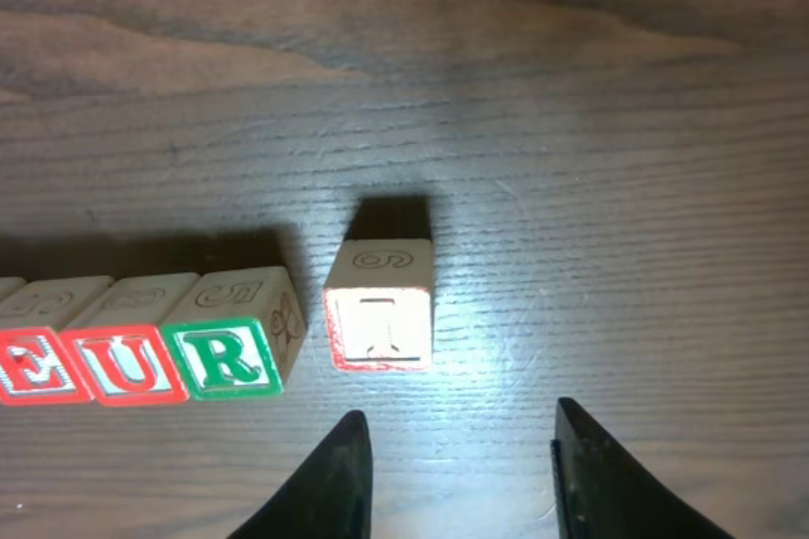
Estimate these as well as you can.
Prompt: Forward distance along the tool axis, fingertips to the light-wood cube located at x=32, y=376? Use a full sentence.
Response: The along-axis distance from the fingertips to the light-wood cube located at x=32, y=376 works out to 5 centimetres.

Prompt: The light-wood cube located at x=32, y=376, relative to the gripper: left side or right side? Use a full sentence.
Response: For alignment with the light-wood cube located at x=32, y=376, the direction of travel is left.

